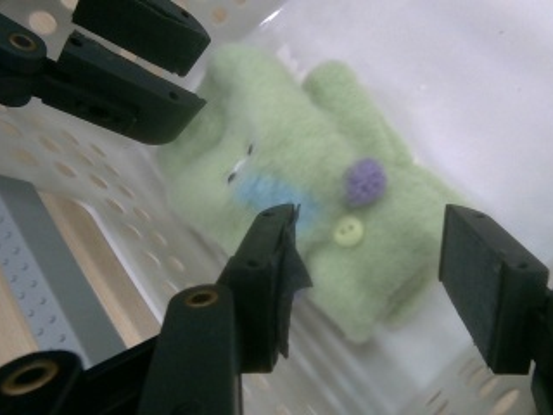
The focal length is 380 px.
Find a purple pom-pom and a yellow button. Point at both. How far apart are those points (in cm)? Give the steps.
Purple pom-pom: at (365, 180), depth: about 12.6 cm
Yellow button: at (348, 230), depth: about 13.3 cm
Difference across the image: about 1.8 cm
Depth difference = 13.3 - 12.6 = 0.7 cm
Distance = sqrt(difference across the image^2 + depth difference^2) = sqrt(1.8^2 + 0.7^2) = 1.9 cm
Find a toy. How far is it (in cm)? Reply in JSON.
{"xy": [315, 191], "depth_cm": 12.3}
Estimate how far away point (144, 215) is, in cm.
17.8
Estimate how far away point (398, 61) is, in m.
0.19
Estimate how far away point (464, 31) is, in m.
0.19
